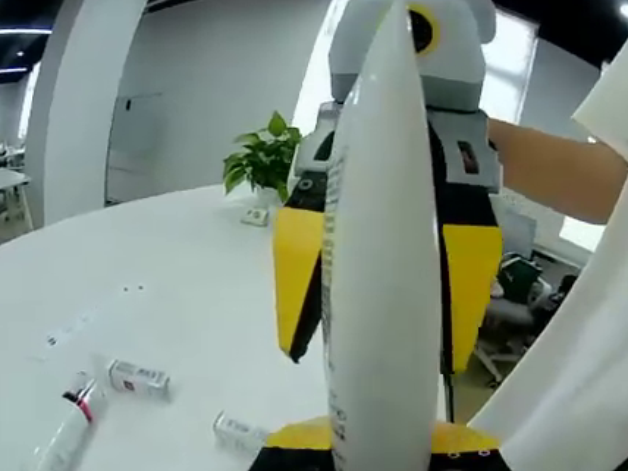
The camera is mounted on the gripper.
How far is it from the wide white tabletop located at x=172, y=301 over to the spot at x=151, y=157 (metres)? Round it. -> 2.8
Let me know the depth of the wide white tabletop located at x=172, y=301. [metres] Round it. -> 0.5
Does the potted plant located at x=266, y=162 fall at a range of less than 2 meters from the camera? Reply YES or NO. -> YES
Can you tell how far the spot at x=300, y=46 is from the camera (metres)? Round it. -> 2.3
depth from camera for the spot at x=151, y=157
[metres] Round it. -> 2.8
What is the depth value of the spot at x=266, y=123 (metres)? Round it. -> 2.5
